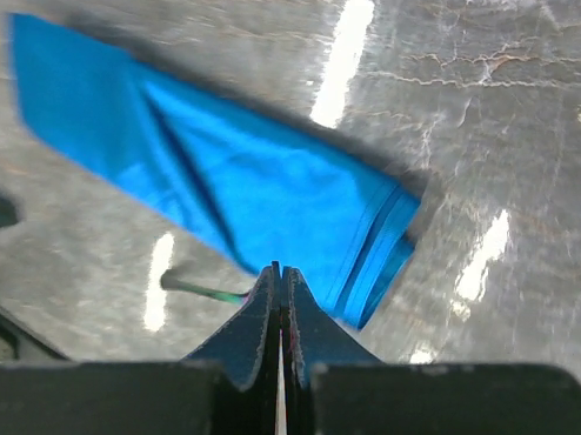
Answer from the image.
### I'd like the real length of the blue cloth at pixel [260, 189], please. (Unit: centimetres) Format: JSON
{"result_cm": 25.1}

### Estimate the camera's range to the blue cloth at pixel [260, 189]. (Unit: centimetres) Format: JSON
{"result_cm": 24.6}

